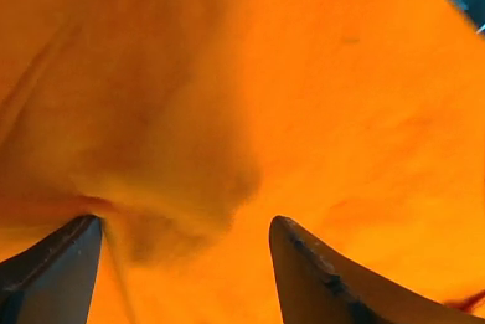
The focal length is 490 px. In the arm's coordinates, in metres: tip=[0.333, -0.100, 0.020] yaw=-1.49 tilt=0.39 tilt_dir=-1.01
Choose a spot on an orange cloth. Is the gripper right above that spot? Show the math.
Orange cloth: at (174, 50)
Where the gripper would land: (174, 210)
Offset right in the picture ≈ 0.002 m
Offset up in the picture ≈ 0.053 m
Picture right, in the arm's axes = (cos(yaw), sin(yaw)) = (cos(-1.49), sin(-1.49)) = (0.081, -0.997)
Picture up, in the arm's axes = (-sin(yaw), cos(yaw)) = (0.997, 0.081)
Move = offset right × picture right + offset up × picture up = 0.002 × (0.081, -0.997) + 0.053 × (0.997, 0.081) = (0.053, 0.002) m
Goal = tip + move = (0.333, -0.100) + (0.053, 0.002) = (0.386, -0.098) m
Distance to move = √(0.053² + 0.002²) = 0.053 m
Lined up (within 0.02 m)? 0.053 ≥ 0.02, so no
